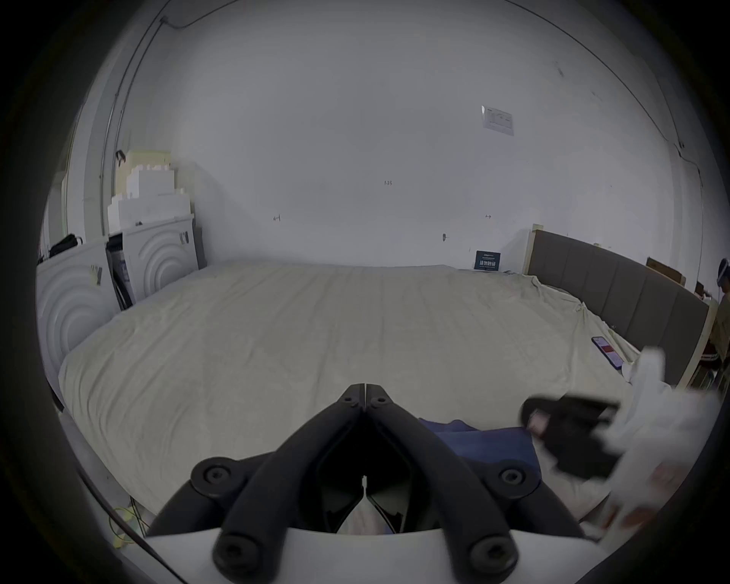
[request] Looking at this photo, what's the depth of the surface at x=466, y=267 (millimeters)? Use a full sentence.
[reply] From where the picture was taken, the surface at x=466, y=267 is about 1226 millimeters away.
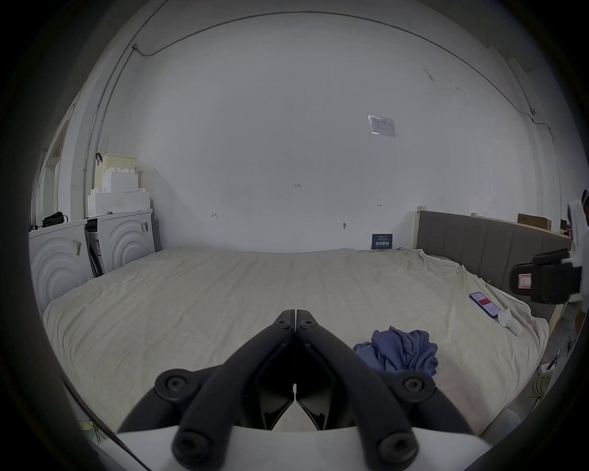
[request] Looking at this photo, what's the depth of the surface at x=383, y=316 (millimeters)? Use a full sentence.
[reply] From where the picture was taken, the surface at x=383, y=316 is about 450 millimeters away.
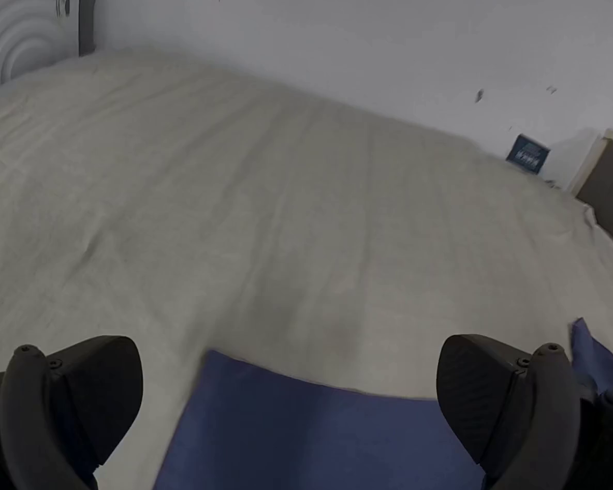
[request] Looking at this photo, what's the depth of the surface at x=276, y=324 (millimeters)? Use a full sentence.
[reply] From where the picture was taken, the surface at x=276, y=324 is about 281 millimeters away.
